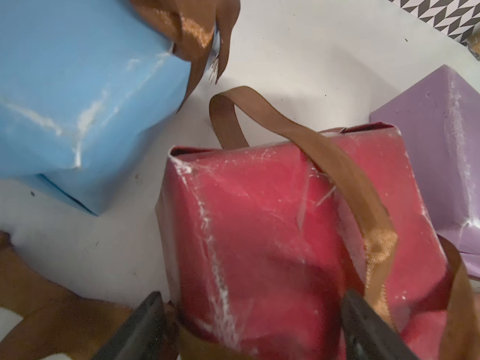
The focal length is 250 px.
Gripper needs to face the lilac box at column 472, row 162. What's the shift across and up/down?
[A] 173 millimetres to the left and 1 millimetre up [B] 173 millimetres to the right and 1 millimetre up
B
Gripper needs to face the dark red paper-wrapped gift box at column 264, row 243. What's the shift across and up/down?
[A] 11 millimetres to the right and 23 millimetres down [B] 11 millimetres to the right and 23 millimetres up
B
Tell me how much farther the gripper must advance to line up with the lilac box at column 472, row 162.
[A] 61 millimetres [B] 217 millimetres [C] 93 millimetres [D] 142 millimetres
C
